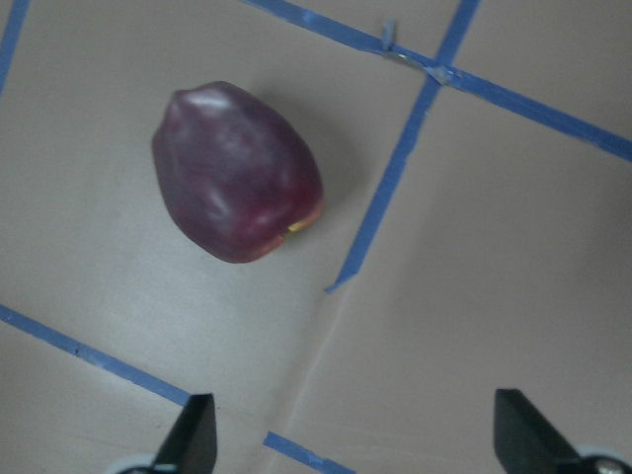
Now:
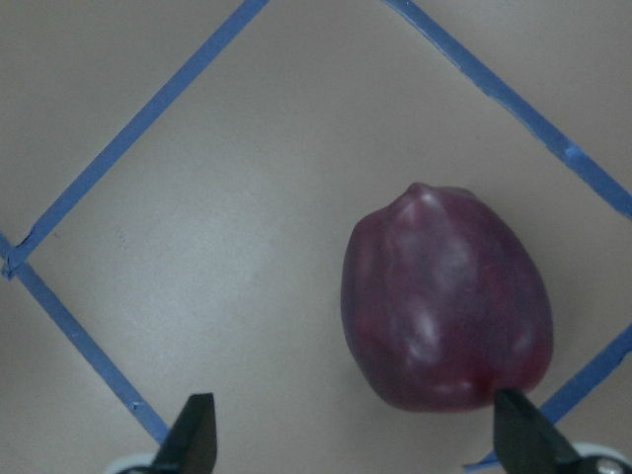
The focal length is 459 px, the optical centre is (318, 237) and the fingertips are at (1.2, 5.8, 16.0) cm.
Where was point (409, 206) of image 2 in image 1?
[176, 111]
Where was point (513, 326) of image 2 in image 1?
[272, 171]
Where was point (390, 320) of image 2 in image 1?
[189, 200]
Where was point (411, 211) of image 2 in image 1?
[178, 115]
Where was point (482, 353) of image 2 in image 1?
[260, 196]
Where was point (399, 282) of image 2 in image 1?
[186, 171]
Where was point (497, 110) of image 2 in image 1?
[237, 5]
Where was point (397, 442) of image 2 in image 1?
[267, 293]
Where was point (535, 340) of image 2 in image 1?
[293, 174]
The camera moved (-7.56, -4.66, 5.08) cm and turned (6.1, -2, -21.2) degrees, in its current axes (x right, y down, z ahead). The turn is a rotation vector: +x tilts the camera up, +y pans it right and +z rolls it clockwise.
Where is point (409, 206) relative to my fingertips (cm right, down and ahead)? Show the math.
Same point in image 1: (176, 111)
Lens distortion: small
Corrected for the turn = (176, 111) rotated by (-6.1, 2, 21.2) degrees = (241, 124)
Disparity in x = 241 - 409 = -168 px
Pixels from centre = 241 - 318 = -77 px
Depth = (focal length × move right - pixels from centre × move ahead) / disparity = (459 × (-7.56) - (-77) × 5.08) / (-168) = (-3470.04 - (-391.16)) / (-168) = -3078.88 / (-168) = 18.3 cm
Right of the camera = (x - centre x) × depth / focal length = (409 - 318) × 18.3 / 459 = 3.6 cm
Down from the camera = (y - centre y) × depth / focal length = (206 - 237) × 18.3 / 459 = -1.2 cm
Offset = (right, down, depth) - fingertips = (3.6, -1.2, 18.3) - (1.2, 5.8, 16.0) = (2.4, -7.0, 2.3) cm
Between the fingers? no
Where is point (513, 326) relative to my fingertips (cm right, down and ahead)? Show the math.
Same point in image 1: (272, 171)
Lens distortion: small
Corrected for the turn = (272, 171) rotated by (-6.1, 2, 21.2) degrees = (306, 210)
Disparity in x = 306 - 513 = -207 px
Pixels from centre = 306 - 318 = -12 px
Depth = (focal length × move right - pixels from centre × move ahead) / disparity = (459 × (-7.56) - (-12) × 5.08) / (-207) = (-3470.04 - (-60.96)) / (-207) = -3409.08 / (-207) = 16.5 cm
Right of the camera = (x - centre x) × depth / focal length = (513 - 318) × 16.5 / 459 = 7.0 cm
Down from the camera = (y - centre y) × depth / focal length = (326 - 237) × 16.5 / 459 = 3.2 cm
Offset = (right, down, depth) - fingertips = (7.0, 3.2, 16.5) - (1.2, 5.8, 16.0) = (5.8, -2.6, 0.5) cm
Between the fingers? no
